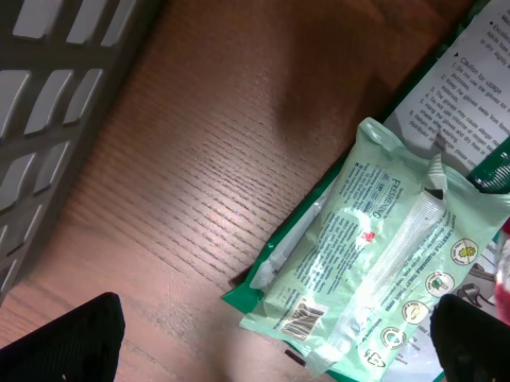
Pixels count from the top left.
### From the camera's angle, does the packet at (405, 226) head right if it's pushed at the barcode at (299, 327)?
no

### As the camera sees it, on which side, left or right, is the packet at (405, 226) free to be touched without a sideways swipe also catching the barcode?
right

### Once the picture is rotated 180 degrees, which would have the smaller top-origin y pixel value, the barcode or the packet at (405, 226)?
the barcode

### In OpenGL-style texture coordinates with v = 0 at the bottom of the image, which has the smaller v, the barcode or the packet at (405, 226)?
the barcode

